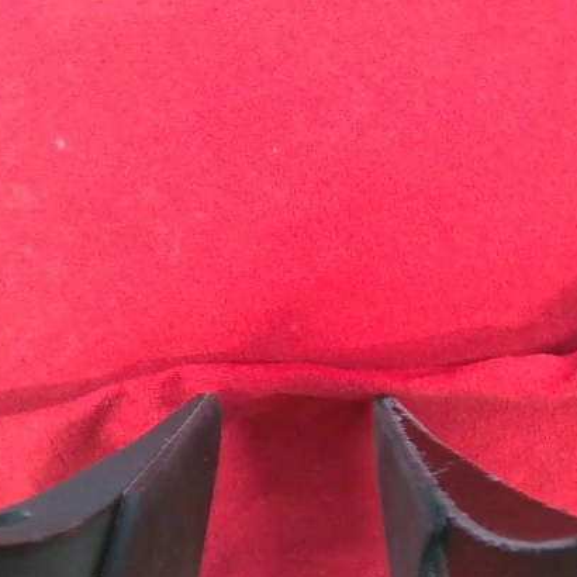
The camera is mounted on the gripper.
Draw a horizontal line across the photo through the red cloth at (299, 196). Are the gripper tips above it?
no
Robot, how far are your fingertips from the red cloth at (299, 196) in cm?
6.1
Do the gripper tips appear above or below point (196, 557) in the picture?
above
